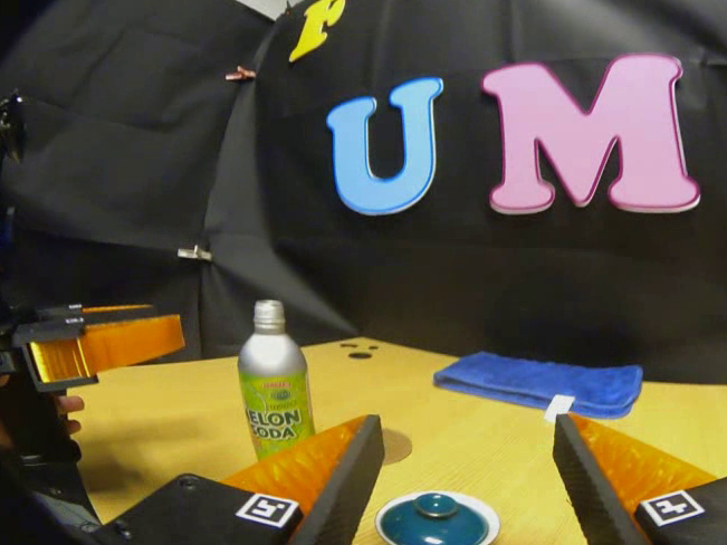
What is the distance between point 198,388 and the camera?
635 millimetres

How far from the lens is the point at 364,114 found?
817mm

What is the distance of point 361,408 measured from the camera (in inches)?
21.33

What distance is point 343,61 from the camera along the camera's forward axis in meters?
0.862

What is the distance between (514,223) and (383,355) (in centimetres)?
47.0

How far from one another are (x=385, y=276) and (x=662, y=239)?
24.17 inches

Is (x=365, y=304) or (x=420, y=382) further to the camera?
(x=365, y=304)

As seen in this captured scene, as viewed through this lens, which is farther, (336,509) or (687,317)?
(687,317)

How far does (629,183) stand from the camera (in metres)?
0.453

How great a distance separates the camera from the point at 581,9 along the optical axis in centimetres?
43.1

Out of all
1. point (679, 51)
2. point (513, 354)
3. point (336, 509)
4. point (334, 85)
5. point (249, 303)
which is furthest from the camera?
point (249, 303)

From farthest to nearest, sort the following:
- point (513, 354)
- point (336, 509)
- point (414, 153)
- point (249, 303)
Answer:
point (249, 303), point (414, 153), point (513, 354), point (336, 509)

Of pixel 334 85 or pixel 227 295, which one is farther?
pixel 227 295

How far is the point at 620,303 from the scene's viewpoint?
0.500m

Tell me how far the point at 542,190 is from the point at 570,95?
0.219 meters

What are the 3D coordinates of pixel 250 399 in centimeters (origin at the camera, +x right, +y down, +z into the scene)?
(-11.2, 12.9, 30.3)

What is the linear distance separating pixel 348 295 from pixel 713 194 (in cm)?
87.6

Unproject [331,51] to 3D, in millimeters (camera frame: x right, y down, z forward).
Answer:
(-156, -743, 896)

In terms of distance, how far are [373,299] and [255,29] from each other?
52.43 inches

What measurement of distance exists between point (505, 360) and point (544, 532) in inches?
19.64

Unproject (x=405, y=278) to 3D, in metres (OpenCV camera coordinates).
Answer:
(0.098, 0.016, 0.827)

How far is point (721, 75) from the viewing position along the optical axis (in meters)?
0.273

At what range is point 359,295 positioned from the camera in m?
0.944
